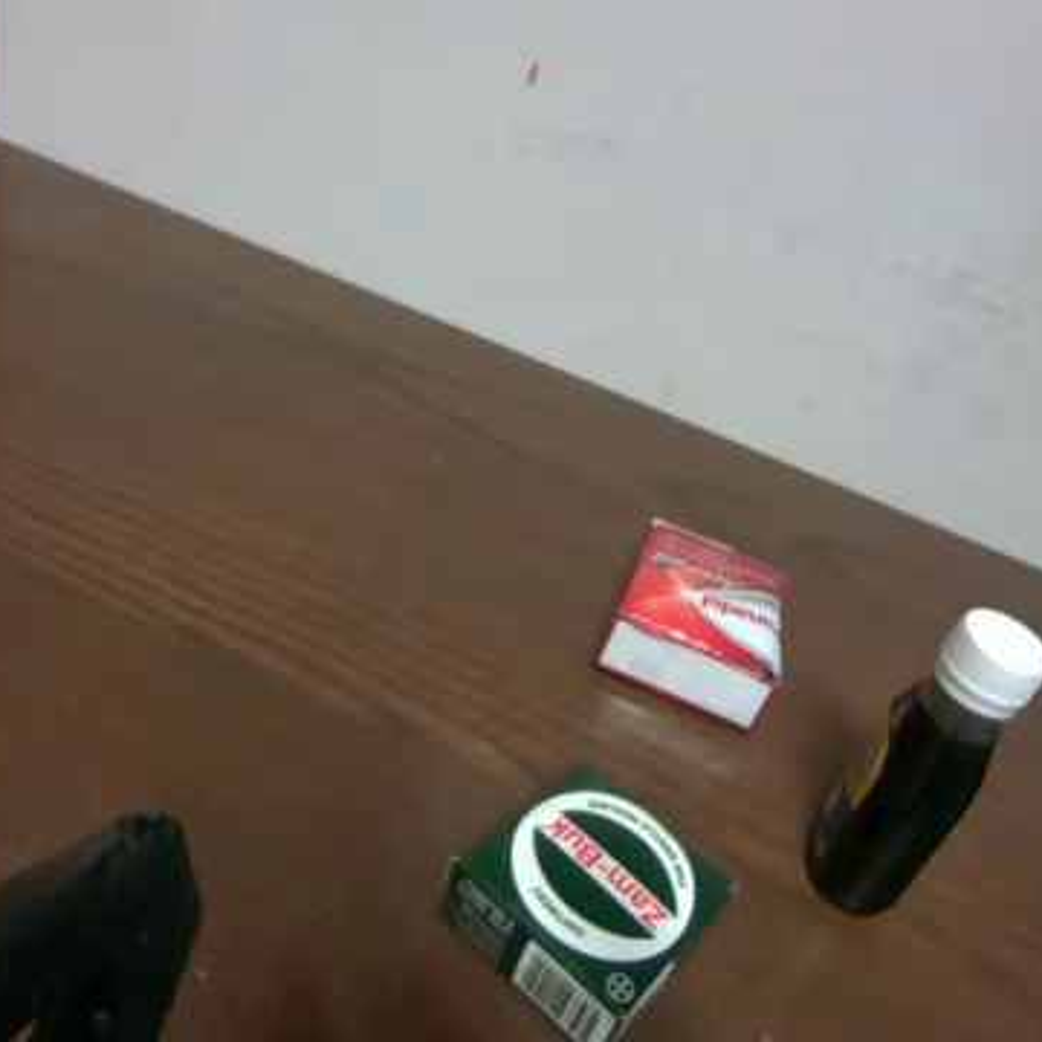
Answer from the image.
If a slot were just wide enough for the white cap at (x=994, y=652) to pass through, could the red box at (x=699, y=626) pass through it too? Format: JSON

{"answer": "no"}

If the arm's fingers were set just wide enough for the white cap at (x=994, y=652), would they be too wide for the red box at (x=699, y=626)? Format: JSON

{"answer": "no"}

